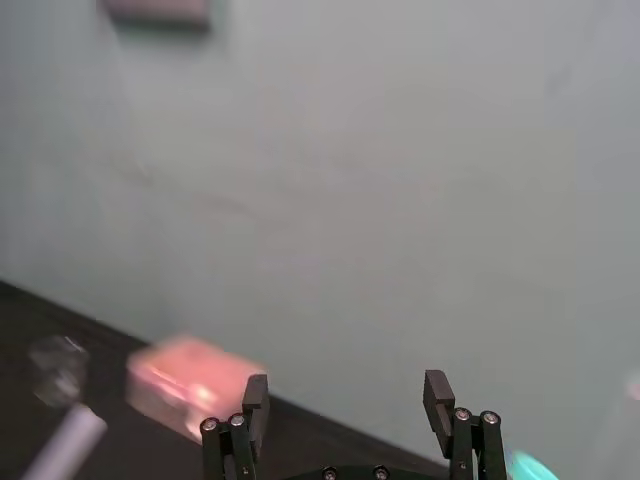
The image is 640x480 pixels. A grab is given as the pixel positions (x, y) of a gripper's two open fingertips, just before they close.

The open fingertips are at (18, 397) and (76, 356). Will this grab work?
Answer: Yes

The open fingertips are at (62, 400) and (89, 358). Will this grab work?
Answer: Yes

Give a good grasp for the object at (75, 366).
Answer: [[19, 381], [92, 372]]

